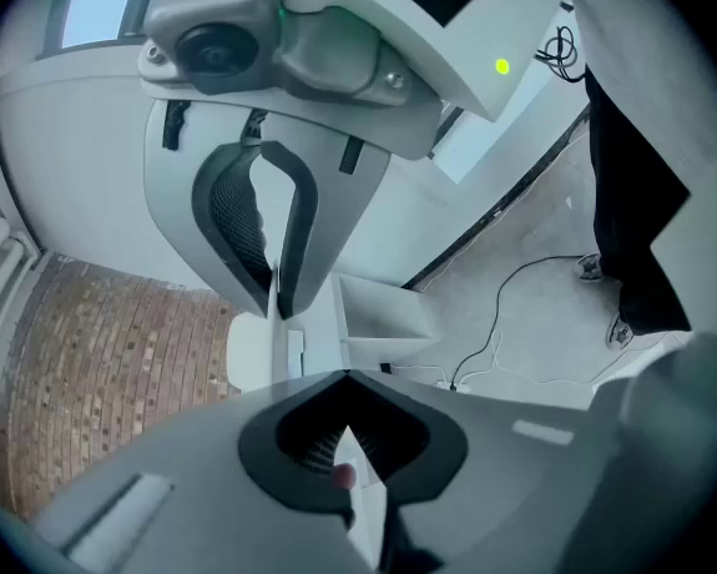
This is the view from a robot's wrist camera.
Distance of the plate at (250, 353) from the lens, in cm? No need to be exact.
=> 12 centimeters.
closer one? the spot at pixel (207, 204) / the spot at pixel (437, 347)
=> The spot at pixel (207, 204).
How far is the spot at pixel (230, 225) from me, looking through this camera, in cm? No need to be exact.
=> 9 centimeters.
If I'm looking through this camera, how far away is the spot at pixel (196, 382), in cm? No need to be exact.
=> 68 centimeters.
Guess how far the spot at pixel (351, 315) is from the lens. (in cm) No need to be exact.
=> 101 centimeters.
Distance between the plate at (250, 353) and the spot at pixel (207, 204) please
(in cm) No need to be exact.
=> 10 centimeters.
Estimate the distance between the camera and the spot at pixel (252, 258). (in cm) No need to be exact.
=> 10 centimeters.
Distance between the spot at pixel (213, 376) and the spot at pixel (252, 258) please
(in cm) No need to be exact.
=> 102 centimeters.
